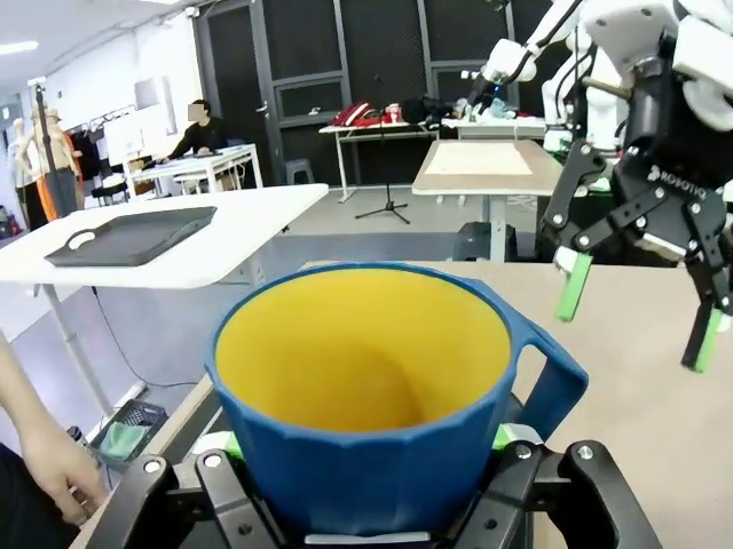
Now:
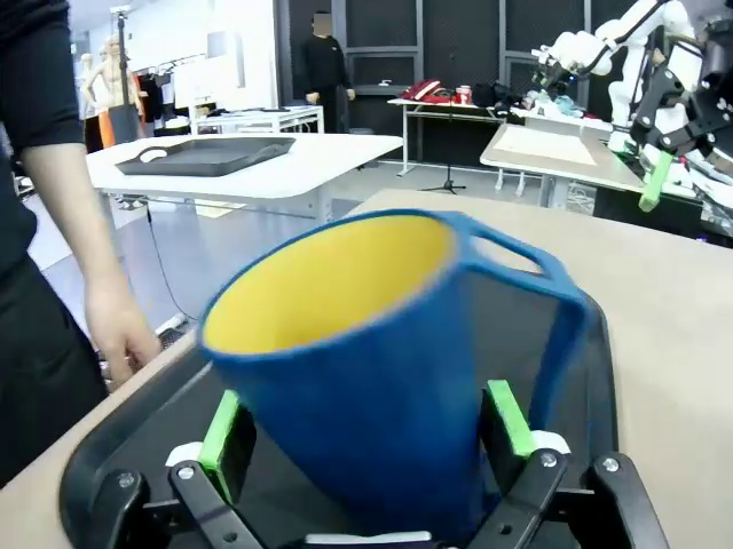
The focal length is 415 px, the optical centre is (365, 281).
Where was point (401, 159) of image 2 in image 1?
[340, 185]
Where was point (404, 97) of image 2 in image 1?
[335, 124]
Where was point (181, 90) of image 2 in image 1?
[113, 149]
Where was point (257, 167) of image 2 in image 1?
[178, 247]
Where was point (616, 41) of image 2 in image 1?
[538, 45]
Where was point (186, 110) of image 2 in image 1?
[120, 166]
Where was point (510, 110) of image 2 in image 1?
[441, 122]
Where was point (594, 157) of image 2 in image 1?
[530, 164]
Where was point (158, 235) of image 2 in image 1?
[109, 299]
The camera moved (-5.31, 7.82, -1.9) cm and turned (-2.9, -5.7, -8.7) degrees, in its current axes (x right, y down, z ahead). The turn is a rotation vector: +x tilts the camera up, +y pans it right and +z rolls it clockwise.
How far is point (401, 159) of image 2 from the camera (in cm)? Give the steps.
In image 1: (340, 185)
Lens distortion: small
With the camera's turn undone = (340, 185) rotated by (2.9, 5.7, 8.7) degrees = (398, 163)
Parallax in y = 163 - 159 = 4 px, too small to triangulate
Depth ≈ 459.0 cm
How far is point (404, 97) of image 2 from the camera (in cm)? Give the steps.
In image 1: (335, 124)
Lens distortion: too large to triangulate
Depth ≈ 381.1 cm
